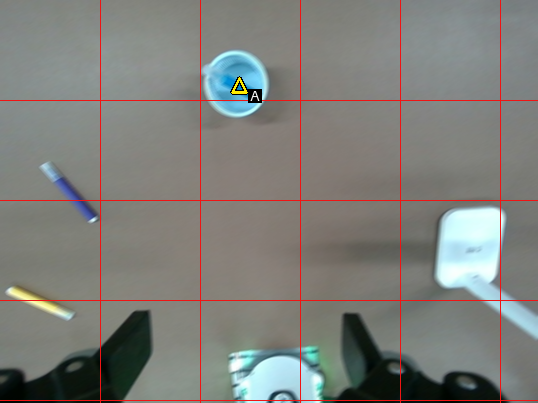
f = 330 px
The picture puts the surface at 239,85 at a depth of 500 mm.
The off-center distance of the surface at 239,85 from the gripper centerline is 35 mm left.
